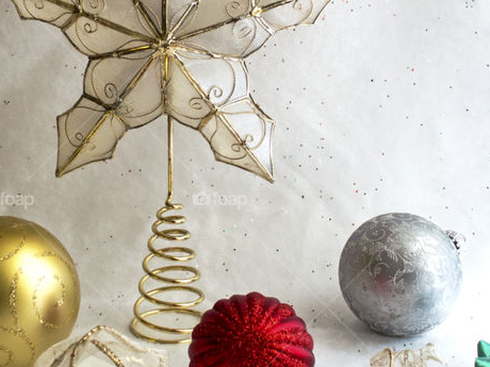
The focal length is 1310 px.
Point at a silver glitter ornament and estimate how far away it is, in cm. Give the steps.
Pixel: (401, 273)
Edges: (341, 255), (458, 292)
Apparent size = √((458 - 341)² + (292 - 255)²) = 123 px
Real size ≈ 6.4 cm
Distance from the camera = focal length × real size / apparent size = 1310 × 6.4 / 123 = 68.2 cm
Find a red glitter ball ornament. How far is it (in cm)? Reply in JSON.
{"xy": [250, 357], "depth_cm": 61.1}
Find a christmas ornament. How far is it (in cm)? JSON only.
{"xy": [166, 60], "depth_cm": 66.6}
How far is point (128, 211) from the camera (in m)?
0.78
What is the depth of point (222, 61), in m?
0.67
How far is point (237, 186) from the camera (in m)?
0.79
